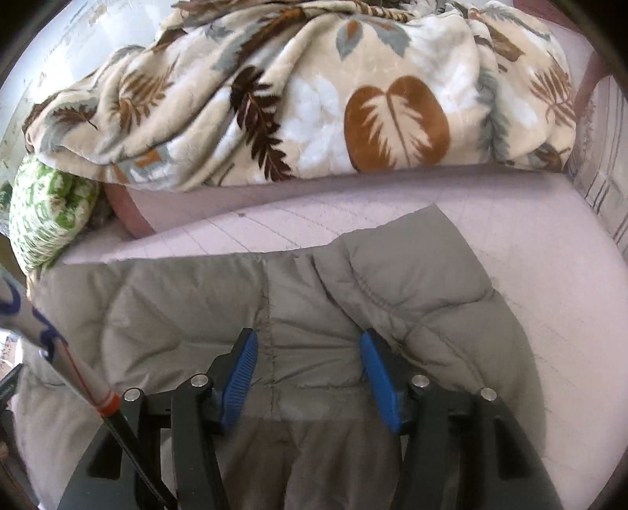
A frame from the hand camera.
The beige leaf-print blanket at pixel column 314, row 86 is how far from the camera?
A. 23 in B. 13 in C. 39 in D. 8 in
D.

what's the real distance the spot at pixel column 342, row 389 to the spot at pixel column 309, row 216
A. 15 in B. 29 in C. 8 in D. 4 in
C.

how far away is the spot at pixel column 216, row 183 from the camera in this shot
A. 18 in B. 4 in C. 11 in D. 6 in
C.

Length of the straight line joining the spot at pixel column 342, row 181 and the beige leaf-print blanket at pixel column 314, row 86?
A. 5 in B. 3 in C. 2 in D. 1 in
A.

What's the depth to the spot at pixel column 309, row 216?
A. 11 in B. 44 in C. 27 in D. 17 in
A.

